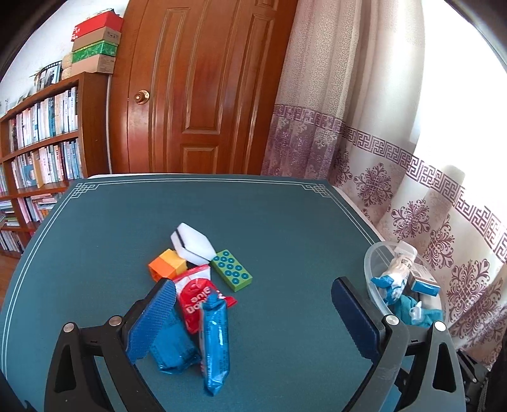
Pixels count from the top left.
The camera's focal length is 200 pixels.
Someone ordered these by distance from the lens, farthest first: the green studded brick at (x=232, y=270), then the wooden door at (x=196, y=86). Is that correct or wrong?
Wrong.
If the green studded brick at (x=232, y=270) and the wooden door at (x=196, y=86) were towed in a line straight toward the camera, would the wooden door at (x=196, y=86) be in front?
No.
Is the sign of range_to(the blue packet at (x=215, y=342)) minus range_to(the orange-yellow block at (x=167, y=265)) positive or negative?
Negative.
